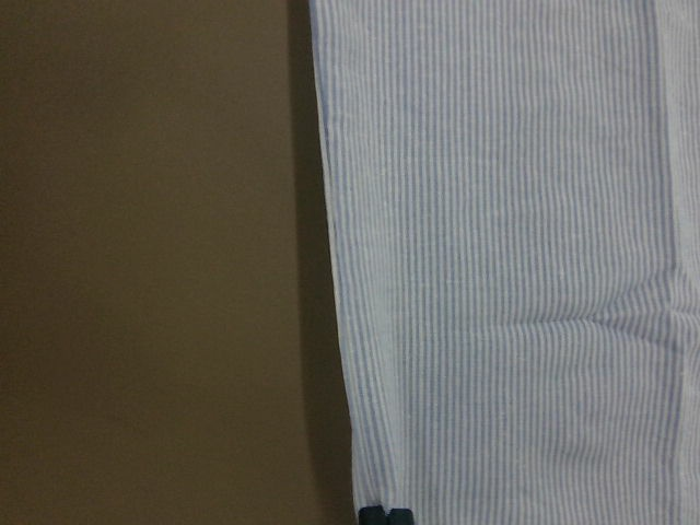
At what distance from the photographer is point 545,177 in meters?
0.175

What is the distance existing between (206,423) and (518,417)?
0.100 metres

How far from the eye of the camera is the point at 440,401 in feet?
0.539

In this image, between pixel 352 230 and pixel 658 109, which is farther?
pixel 658 109

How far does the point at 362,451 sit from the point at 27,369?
0.330 feet

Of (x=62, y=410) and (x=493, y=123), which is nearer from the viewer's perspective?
(x=62, y=410)

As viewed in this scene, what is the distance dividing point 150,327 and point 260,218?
0.047 meters

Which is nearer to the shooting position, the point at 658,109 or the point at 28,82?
the point at 28,82

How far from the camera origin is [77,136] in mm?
151

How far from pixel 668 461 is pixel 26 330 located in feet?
0.698

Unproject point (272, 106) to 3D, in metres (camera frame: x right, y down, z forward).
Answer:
(-0.025, -0.050, 0.161)

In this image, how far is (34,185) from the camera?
14.9 cm

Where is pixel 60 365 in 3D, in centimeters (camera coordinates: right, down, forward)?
(-8.4, 2.9, 14.8)

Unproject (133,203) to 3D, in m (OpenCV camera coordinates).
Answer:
(-0.065, -0.019, 0.153)

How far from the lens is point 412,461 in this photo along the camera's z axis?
0.162 metres

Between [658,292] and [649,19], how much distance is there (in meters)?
0.099

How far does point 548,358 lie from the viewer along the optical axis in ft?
0.561

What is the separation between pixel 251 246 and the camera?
0.158m

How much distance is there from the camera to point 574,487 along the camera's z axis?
0.172 meters

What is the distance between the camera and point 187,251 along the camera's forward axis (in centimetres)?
15.5

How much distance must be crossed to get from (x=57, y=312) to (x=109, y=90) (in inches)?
2.67
